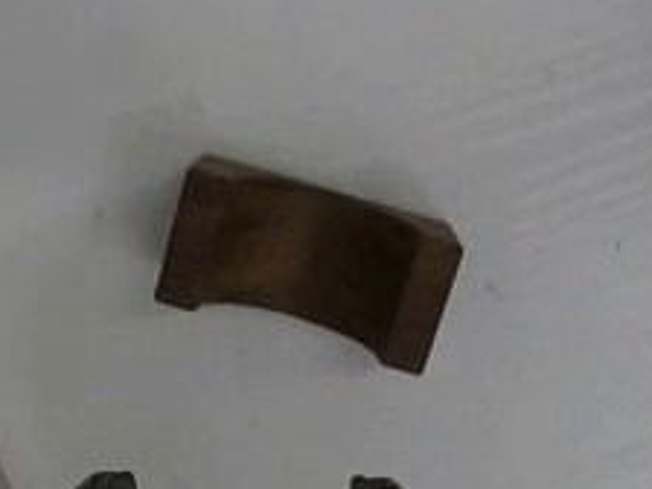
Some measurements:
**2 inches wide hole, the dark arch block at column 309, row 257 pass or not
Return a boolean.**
true

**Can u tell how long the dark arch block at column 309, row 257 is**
2.3 inches

